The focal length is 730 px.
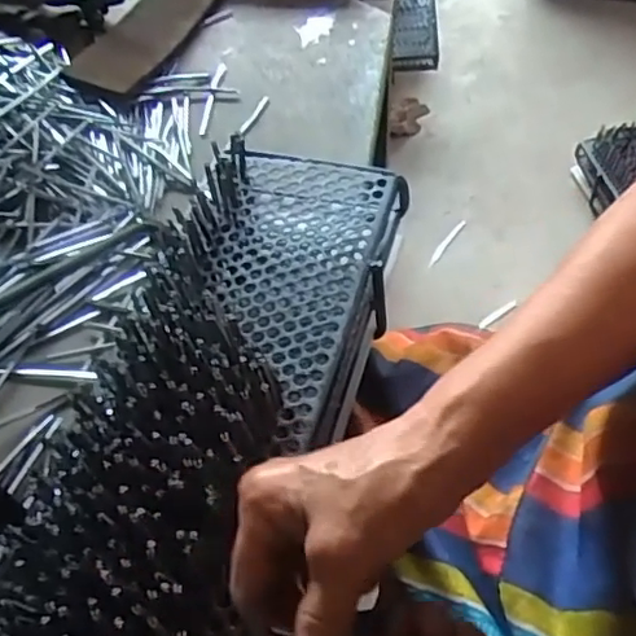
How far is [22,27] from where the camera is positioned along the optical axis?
2.697ft

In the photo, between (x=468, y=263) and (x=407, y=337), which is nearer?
(x=407, y=337)

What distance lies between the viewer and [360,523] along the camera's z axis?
0.287 m

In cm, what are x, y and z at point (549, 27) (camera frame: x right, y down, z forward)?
(51.3, -64.2, 160.6)

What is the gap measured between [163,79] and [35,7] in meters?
0.197

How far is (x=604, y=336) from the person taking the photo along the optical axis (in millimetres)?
321

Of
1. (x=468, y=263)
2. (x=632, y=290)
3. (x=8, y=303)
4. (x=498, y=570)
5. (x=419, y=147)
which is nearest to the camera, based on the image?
(x=632, y=290)

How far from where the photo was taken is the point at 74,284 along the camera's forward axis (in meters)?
0.604

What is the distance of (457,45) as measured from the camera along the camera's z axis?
157.5 centimetres

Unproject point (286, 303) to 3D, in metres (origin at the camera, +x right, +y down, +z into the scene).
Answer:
(-0.020, -0.009, 0.475)

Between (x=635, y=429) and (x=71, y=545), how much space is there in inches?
10.66

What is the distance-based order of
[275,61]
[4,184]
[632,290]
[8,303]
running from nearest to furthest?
[632,290] < [8,303] < [4,184] < [275,61]

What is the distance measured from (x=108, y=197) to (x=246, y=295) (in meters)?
0.249

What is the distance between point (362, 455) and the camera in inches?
12.12

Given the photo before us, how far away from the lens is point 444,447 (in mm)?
300

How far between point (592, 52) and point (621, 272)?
55.10 inches

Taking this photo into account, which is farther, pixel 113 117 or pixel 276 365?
pixel 113 117

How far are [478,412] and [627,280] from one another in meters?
0.089

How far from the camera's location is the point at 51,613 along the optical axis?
0.336 metres

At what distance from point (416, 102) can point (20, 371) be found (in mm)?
1142

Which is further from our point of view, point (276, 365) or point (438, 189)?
point (438, 189)

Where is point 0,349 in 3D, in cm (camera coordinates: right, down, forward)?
(-25.0, 2.5, 58.0)

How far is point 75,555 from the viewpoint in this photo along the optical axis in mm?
351
